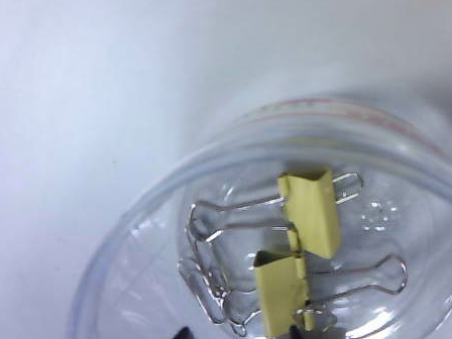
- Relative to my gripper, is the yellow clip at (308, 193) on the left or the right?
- right
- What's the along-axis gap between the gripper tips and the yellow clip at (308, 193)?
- 0.051 metres
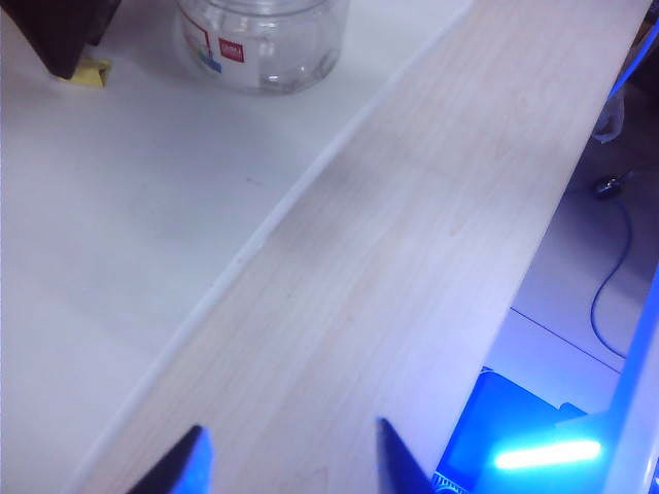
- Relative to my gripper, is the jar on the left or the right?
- left
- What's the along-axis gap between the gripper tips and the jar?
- 0.211 metres
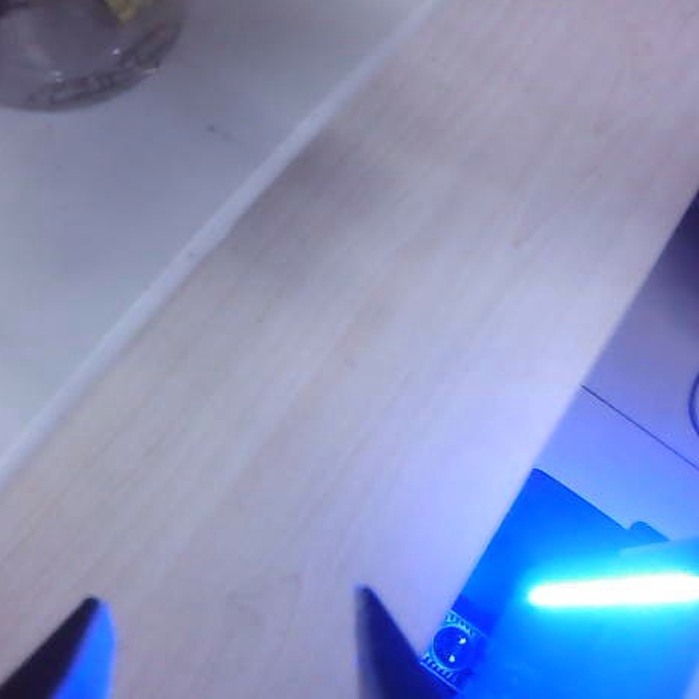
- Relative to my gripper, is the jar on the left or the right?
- left
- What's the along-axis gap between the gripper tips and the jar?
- 0.189 metres
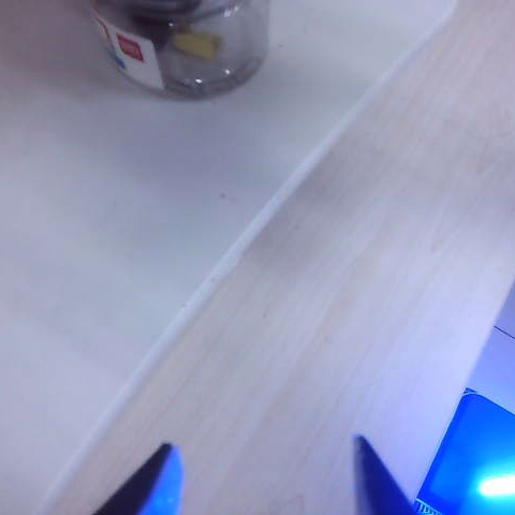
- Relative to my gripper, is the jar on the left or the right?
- left
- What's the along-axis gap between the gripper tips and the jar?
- 0.214 metres
